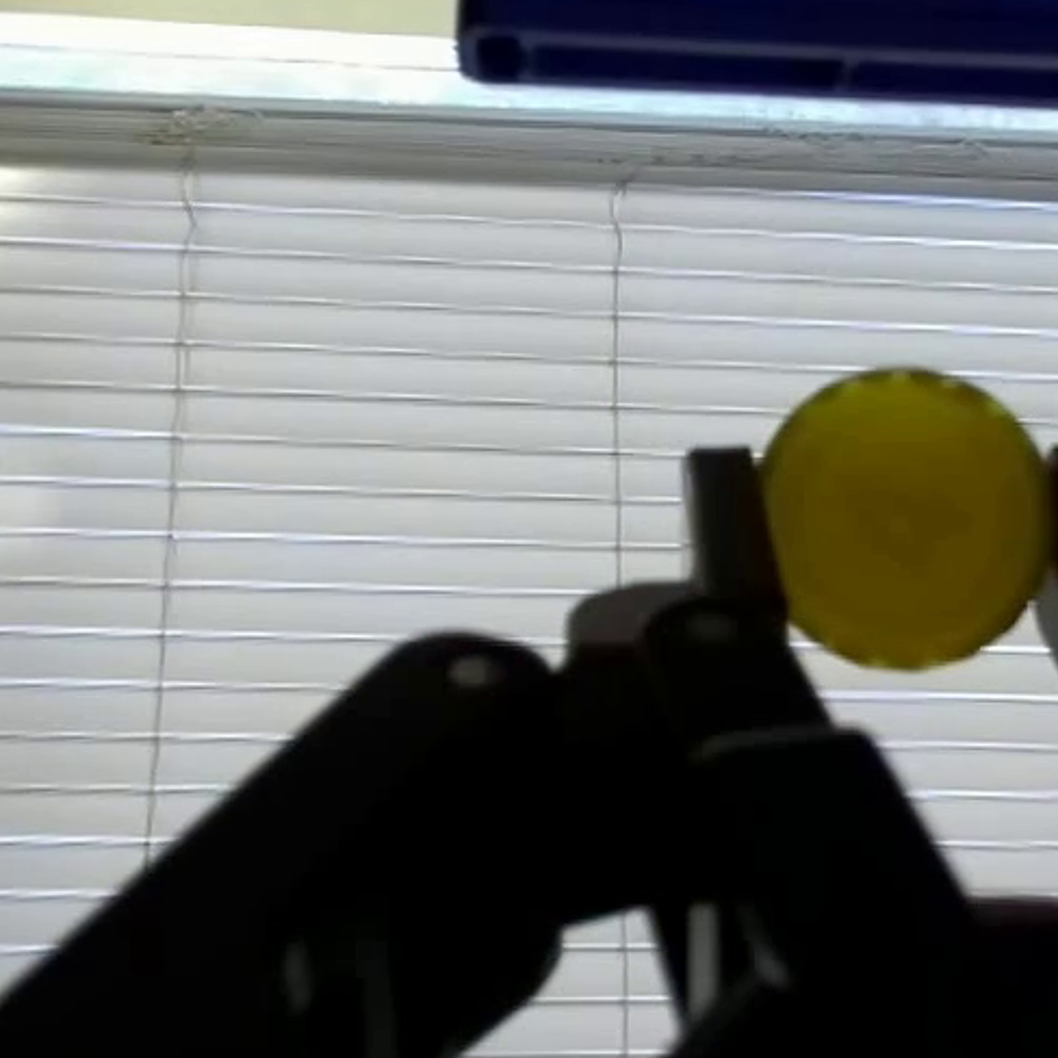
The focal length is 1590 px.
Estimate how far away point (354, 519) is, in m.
0.696
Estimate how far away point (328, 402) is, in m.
0.704
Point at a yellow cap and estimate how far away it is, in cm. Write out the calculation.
Location: (900, 469)
Endpoints: (885, 372), (937, 664)
Size in pixels = √((937 - 885)² + (664 - 372)²) = 297 px
Actual size ≈ 2.8 cm
Depth = focal length · actual size / size in pixels = 1590 · 2.8 / 297 = 15.0 cm
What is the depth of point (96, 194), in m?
0.711
